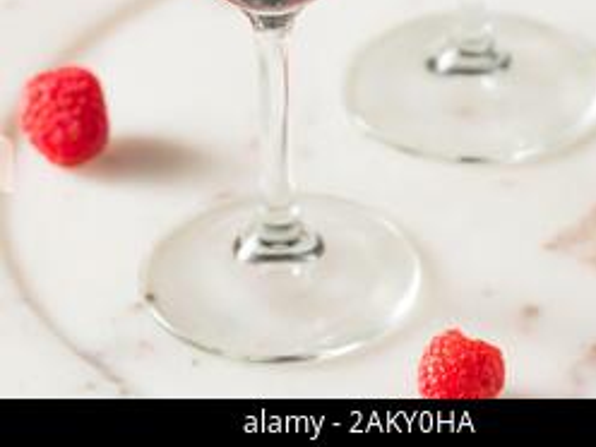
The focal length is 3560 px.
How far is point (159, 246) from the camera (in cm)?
83.0
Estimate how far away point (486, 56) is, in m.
0.911
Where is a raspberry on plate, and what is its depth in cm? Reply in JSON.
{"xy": [66, 116], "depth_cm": 85.0}
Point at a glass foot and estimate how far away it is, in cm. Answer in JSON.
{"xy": [282, 289], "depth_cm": 82.3}
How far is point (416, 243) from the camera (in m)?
0.833
